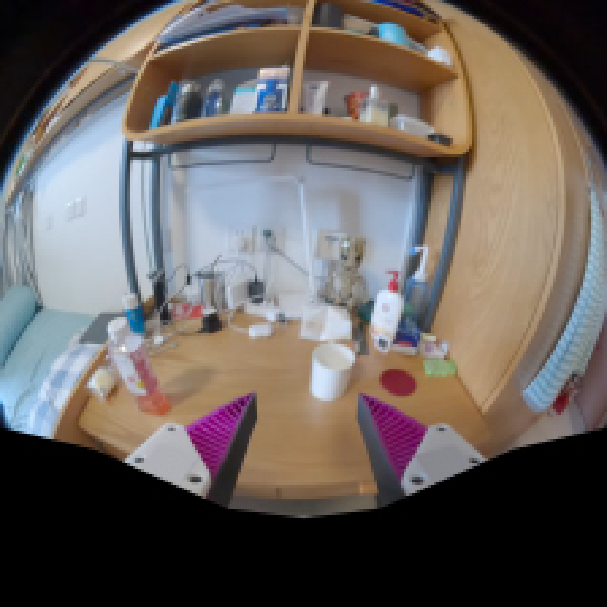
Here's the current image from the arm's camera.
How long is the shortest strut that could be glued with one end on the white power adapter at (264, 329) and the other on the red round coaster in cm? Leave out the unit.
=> 28.7
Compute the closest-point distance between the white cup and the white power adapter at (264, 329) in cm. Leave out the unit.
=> 17.9
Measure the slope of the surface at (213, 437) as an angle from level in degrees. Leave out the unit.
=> 25
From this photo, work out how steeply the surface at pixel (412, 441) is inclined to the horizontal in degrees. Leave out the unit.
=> 31
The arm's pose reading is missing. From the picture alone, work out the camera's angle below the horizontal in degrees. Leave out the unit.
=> 28
